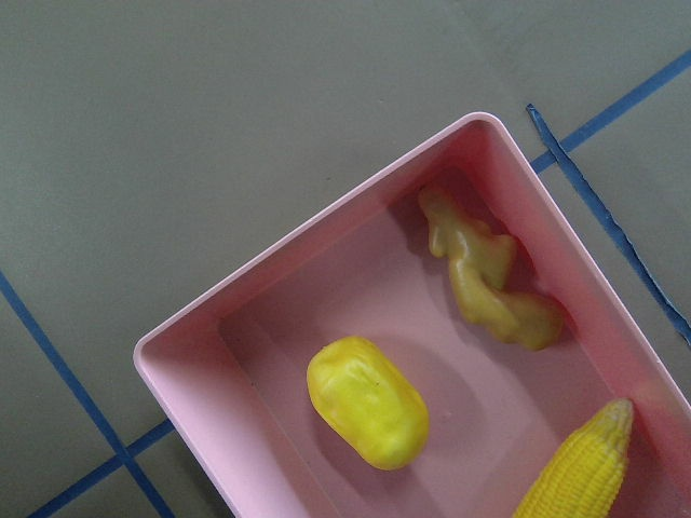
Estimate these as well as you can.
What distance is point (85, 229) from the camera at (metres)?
0.393 m
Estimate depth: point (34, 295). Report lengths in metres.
0.401 m
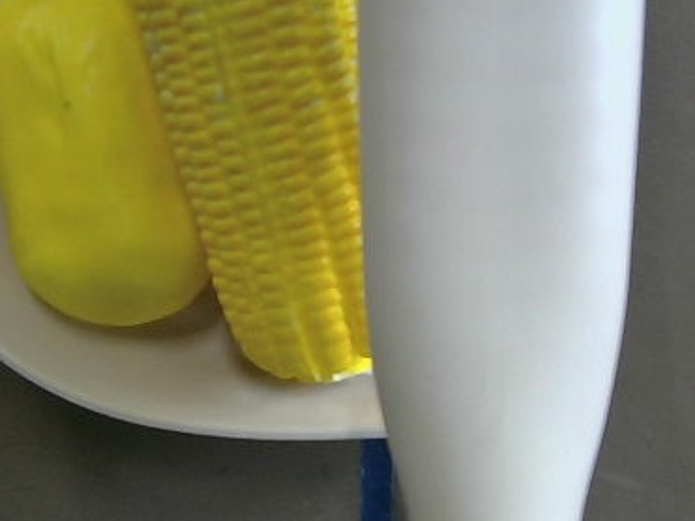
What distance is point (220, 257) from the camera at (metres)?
0.210 m
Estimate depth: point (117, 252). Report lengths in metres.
0.217 m
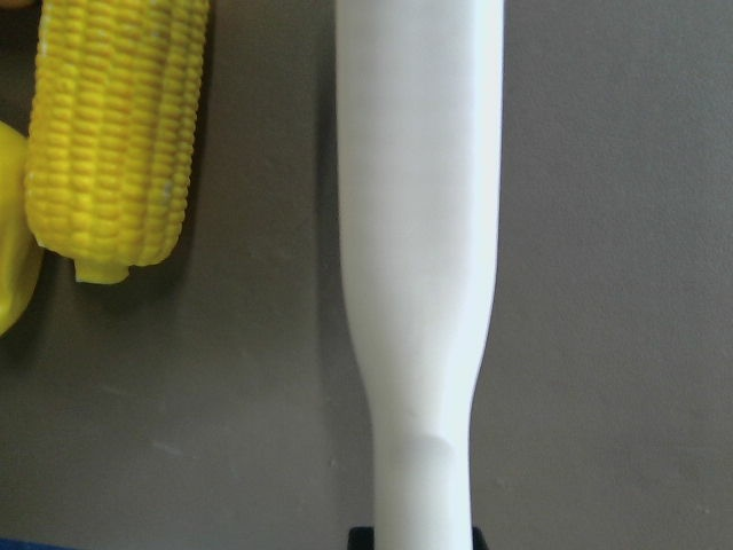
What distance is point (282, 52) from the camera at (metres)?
0.200 m
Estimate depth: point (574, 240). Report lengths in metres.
0.195 m
